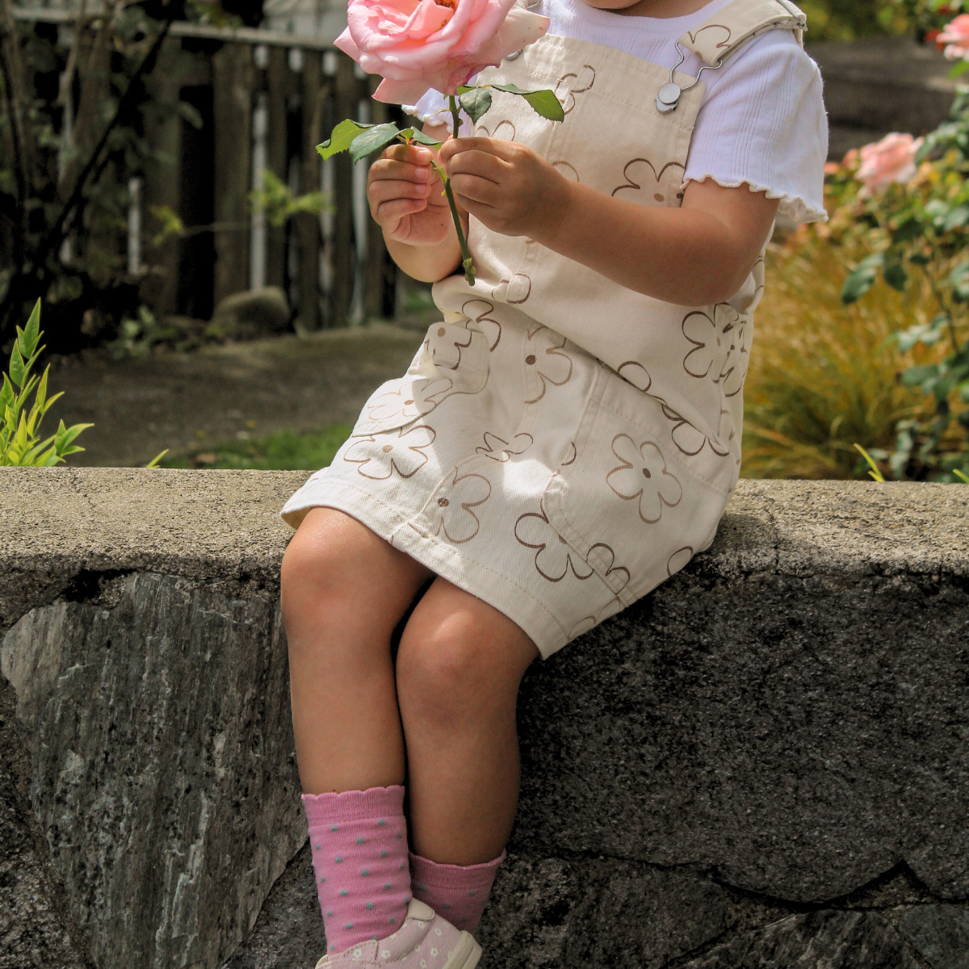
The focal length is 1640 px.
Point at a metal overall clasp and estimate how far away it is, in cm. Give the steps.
Pixel: (674, 88)
Endpoints: (657, 110), (721, 57)
Size in the image = sqrt((721 - 657)^2 + (110 - 57)^2) = 83 px
Physical size ≈ 5.2 cm
Distance from the camera = focal length * physical size / size in the image = 1640 * 5.2 / 83 = 102.7 cm
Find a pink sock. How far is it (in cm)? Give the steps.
Pixel: (359, 862)
Endpoints: (355, 790), (363, 940)
Size in the image = sqrt((363 - 355)^2 + (940 - 790)^2) = 150 px
Physical size ≈ 8.6 cm
Distance from the camera = focal length * physical size / size in the image = 1640 * 8.6 / 150 = 94.0 cm
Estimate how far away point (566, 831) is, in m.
1.07
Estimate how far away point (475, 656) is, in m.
0.96
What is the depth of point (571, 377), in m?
1.05
